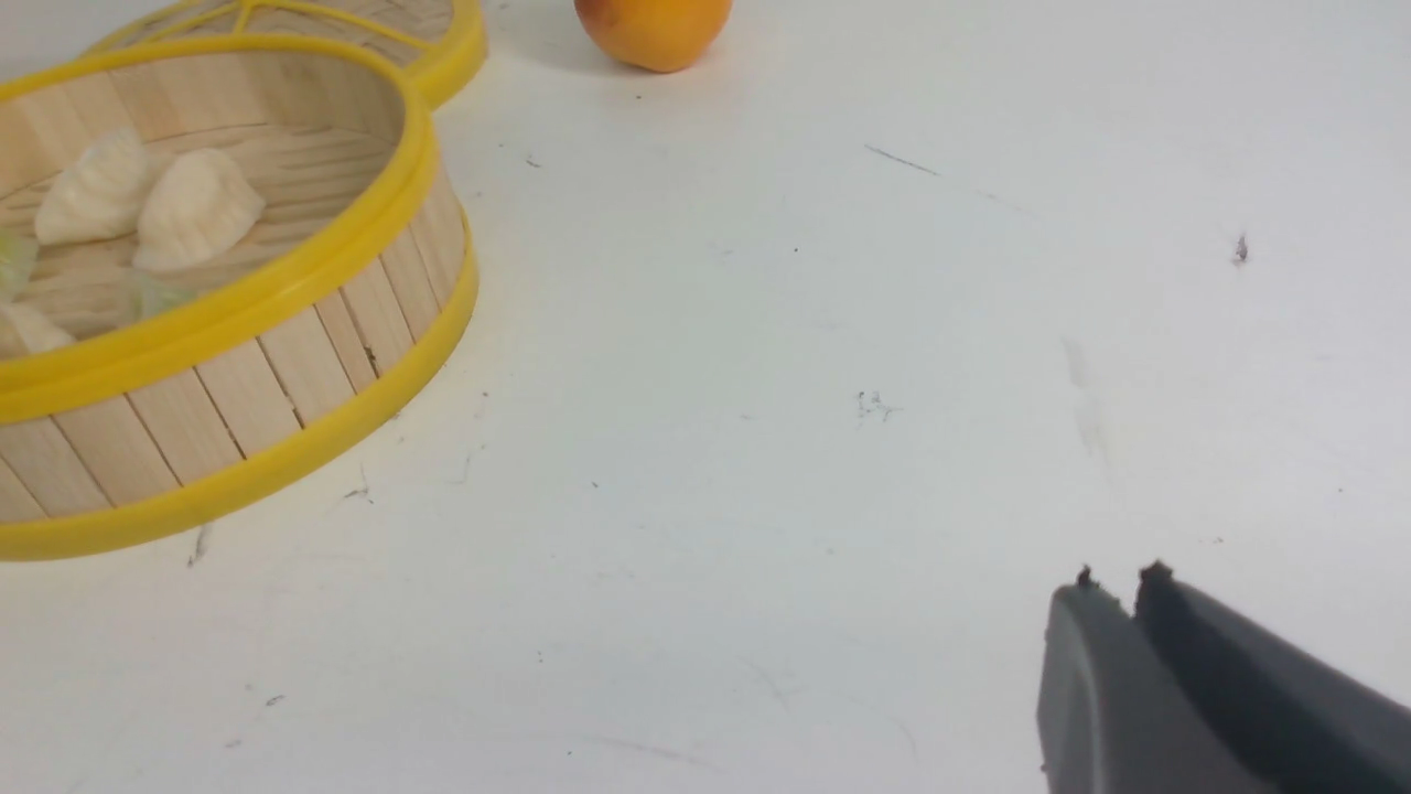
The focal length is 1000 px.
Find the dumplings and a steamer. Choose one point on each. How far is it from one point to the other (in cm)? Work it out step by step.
Dumplings: at (195, 206), depth ≈ 35.7 cm
Steamer: at (219, 387), depth ≈ 28.5 cm
Gap in the image plane ≈ 8.0 cm
Depth gap = 35.7 - 28.5 = 7.2 cm
Total distance = sqrt(gap in the image plane^2 + depth gap^2) = sqrt(8.0^2 + 7.2^2) = 10.8 cm
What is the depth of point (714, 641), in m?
0.257
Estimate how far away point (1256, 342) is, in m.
0.322
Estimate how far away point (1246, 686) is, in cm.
8.8
